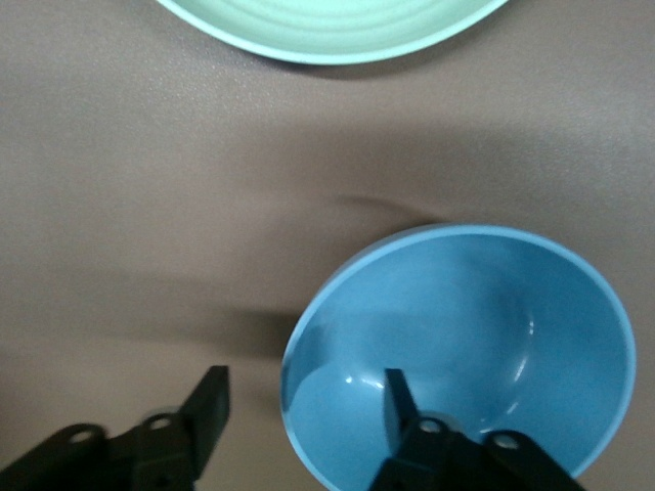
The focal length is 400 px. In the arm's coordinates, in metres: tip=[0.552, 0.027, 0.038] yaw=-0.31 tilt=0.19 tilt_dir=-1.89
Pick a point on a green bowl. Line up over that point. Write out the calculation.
Green bowl: pixel (299, 31)
Going straight down, the gripper lands at: (306, 395)
Error right in the picture ≈ 0.000 m
Error up in the picture ≈ 0.144 m
Picture right, in the arm's axes = (cos(yaw), sin(yaw)) = (cos(-0.31), sin(-0.31)) = (0.952, -0.305)
Picture up, in the arm's axes = (-sin(yaw), cos(yaw)) = (0.305, 0.952)
Move = error right * picture right + error up * picture up = 0.000 * (0.952, -0.305) + 0.144 * (0.305, 0.952) = (0.044, 0.137) m
Goal = tip + move = (0.552, 0.027) + (0.044, 0.137) = (0.596, 0.164) m
Length of the move = sqrt(0.044^2 + 0.137^2) = 0.144 m
Lined up to begin with (within 0.02 m)? 0.144 >= 0.02, so no
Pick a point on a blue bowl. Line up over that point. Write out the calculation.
Blue bowl: pixel (508, 335)
Going straight down, the gripper lands at: (306, 395)
Error right in the picture ≈ 0.096 m
Error up in the picture ≈ 0.011 m
Picture right, in the arm's axes = (cos(yaw), sin(yaw)) = (cos(-0.31), sin(-0.31)) = (0.952, -0.305)
Picture up, in the arm's axes = (-sin(yaw), cos(yaw)) = (0.305, 0.952)
Move = error right * picture right + error up * picture up = 0.096 * (0.952, -0.305) + 0.011 * (0.305, 0.952) = (0.095, -0.019) m
Goal = tip + move = (0.552, 0.027) + (0.095, -0.019) = (0.647, 0.008) m
Length of the move = sqrt(0.095^2 + (-0.019)^2) = 0.097 m
Lined up to begin with (within 0.02 m)? 0.097 >= 0.02, so no
